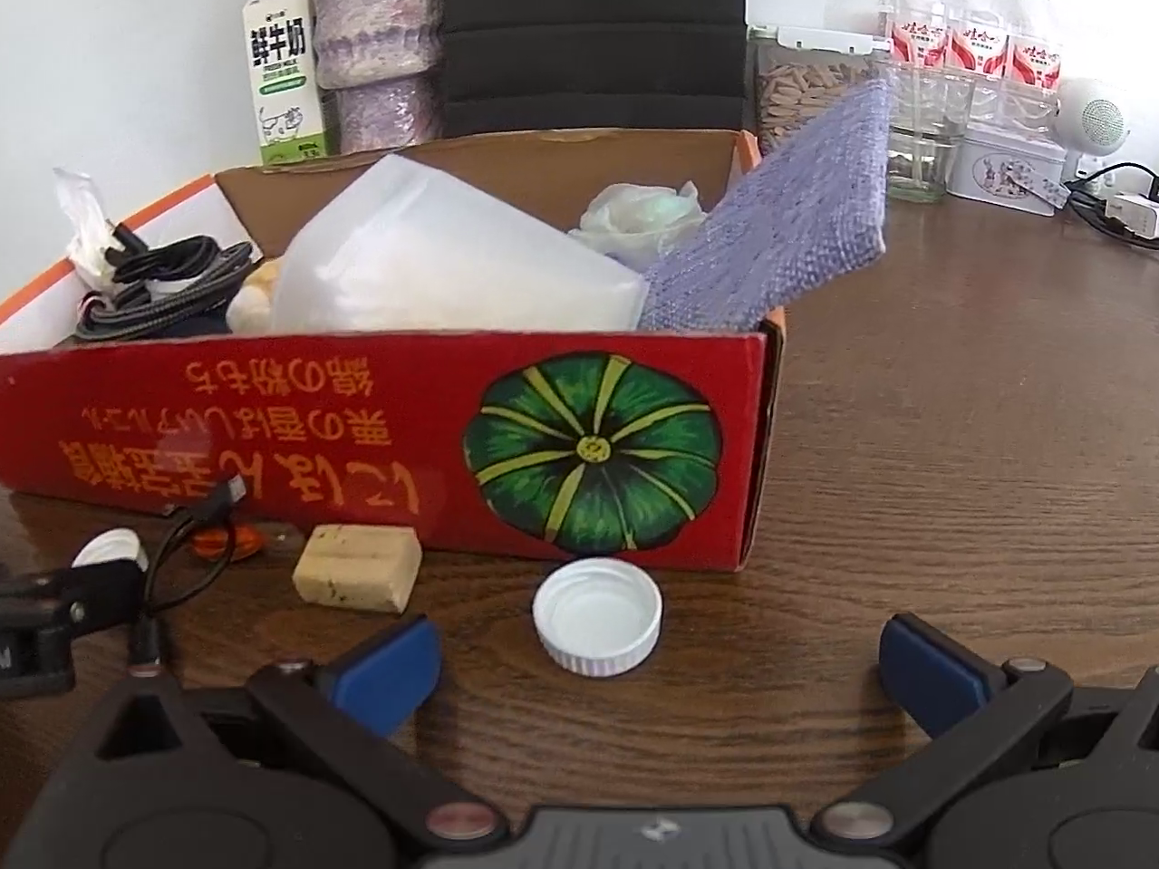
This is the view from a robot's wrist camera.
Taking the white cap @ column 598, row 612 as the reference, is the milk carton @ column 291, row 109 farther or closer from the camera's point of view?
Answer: farther
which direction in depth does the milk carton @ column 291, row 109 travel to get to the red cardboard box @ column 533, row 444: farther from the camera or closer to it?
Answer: closer
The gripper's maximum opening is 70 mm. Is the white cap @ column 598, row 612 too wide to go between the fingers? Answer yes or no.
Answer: no
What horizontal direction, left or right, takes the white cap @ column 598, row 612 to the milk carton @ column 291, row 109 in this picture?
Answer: left
